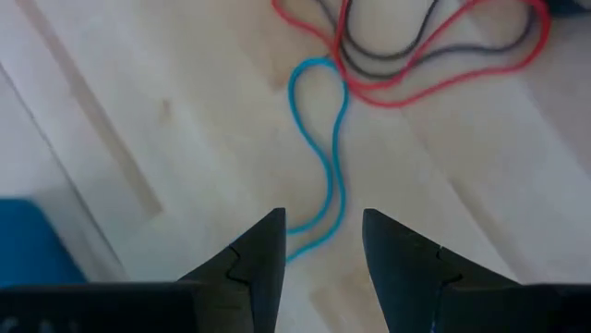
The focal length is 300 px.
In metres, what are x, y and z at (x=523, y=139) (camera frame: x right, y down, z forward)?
(0.097, -0.013, 0.128)

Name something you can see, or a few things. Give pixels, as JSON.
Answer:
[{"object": "blue rubber band", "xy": [321, 156]}]

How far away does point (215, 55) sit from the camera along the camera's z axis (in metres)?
0.16

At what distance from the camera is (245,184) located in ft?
0.51

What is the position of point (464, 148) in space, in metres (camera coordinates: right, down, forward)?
(0.074, -0.009, 0.133)

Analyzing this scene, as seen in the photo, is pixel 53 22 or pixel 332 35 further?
pixel 53 22

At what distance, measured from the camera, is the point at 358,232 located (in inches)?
5.70

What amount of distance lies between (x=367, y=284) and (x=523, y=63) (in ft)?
0.39

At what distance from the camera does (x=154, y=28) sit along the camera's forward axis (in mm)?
162

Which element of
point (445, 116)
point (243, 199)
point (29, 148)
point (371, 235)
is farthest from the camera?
point (29, 148)

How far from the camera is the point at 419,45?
0.440ft

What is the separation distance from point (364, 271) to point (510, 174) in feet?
0.26

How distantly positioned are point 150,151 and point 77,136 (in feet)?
0.17

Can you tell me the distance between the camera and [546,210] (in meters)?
0.13

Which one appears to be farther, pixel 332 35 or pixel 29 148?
pixel 29 148

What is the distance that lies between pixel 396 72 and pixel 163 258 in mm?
157

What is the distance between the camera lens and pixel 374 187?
142mm

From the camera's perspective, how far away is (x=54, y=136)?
0.593ft
